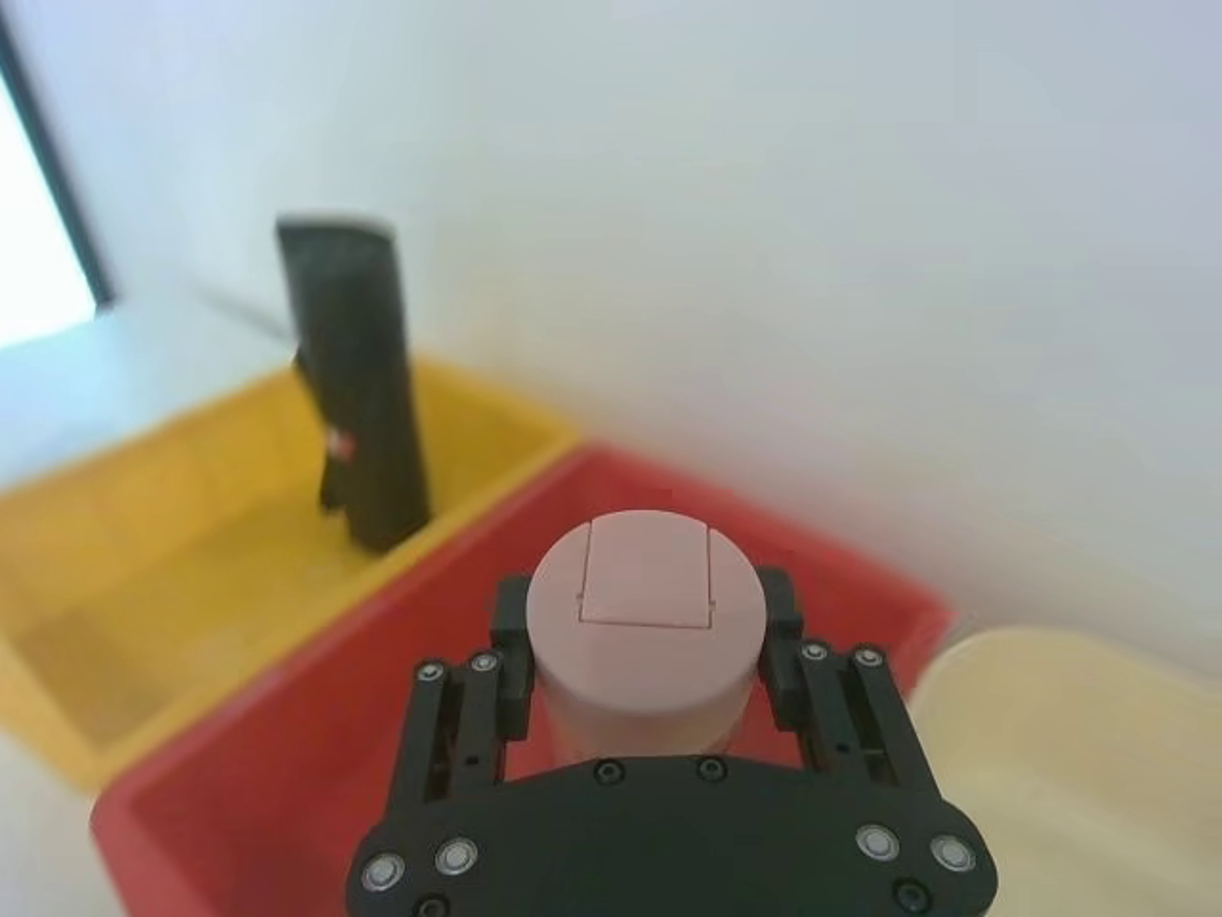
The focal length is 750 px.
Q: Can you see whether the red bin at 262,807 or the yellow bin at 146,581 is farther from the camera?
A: The yellow bin
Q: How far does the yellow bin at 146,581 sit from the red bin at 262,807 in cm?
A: About 17.1cm
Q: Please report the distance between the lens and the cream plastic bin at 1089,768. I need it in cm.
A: About 27.7cm
